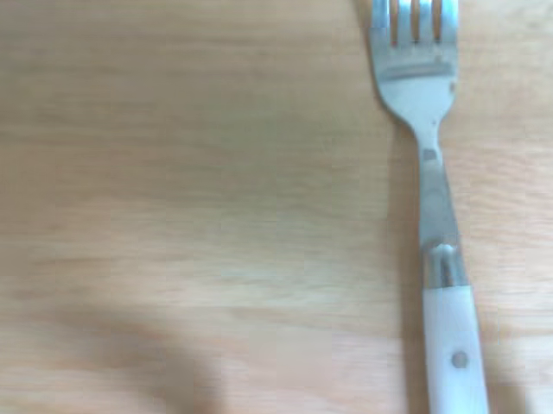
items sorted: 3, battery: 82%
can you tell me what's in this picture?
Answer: a metal fork with a white handle is lying on a light wooden surface.
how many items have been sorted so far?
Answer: 3 items have been sorted so far.
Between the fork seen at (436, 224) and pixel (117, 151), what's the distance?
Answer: Approx. 10.5 centimeters.
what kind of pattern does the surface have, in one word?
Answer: woodgrain
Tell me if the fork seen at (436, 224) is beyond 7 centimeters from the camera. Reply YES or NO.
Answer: YES.
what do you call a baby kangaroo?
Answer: a joey
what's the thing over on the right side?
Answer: a fork
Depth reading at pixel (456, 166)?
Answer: Approx. 16.7 centimeters.
